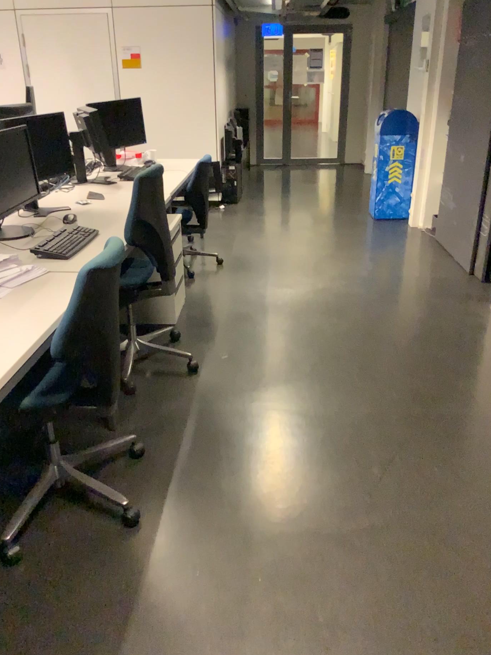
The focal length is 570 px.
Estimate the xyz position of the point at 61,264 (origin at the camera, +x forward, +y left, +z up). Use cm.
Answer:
(236, 77, 26)

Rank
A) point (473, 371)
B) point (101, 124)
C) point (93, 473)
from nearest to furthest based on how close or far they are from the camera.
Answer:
point (93, 473) < point (473, 371) < point (101, 124)

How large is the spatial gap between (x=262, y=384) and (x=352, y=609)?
4.40 ft

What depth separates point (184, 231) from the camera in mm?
4456

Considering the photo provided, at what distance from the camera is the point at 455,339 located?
3.36m

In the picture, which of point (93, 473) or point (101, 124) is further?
point (101, 124)

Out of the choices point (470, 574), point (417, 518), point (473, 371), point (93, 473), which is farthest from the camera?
point (473, 371)

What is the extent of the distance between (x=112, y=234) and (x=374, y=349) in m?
1.57

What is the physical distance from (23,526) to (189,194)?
3.07m

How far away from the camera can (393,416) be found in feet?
8.55

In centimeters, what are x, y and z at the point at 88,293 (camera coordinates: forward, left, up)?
(173, 48, 10)

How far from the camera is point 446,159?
4727 millimetres

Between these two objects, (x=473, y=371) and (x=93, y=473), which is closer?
(x=93, y=473)

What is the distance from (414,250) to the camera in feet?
16.3

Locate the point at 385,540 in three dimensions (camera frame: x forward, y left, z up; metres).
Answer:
(1.93, -0.47, -0.72)

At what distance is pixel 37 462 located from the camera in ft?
7.38

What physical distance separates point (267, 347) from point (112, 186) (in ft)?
5.11

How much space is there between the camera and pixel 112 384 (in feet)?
6.42

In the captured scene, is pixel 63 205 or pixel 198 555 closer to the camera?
pixel 198 555

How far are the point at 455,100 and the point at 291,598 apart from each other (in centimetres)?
408

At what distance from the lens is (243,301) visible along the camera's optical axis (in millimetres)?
3901

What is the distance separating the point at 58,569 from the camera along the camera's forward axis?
72.3 inches

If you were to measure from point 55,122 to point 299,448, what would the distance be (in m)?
2.27
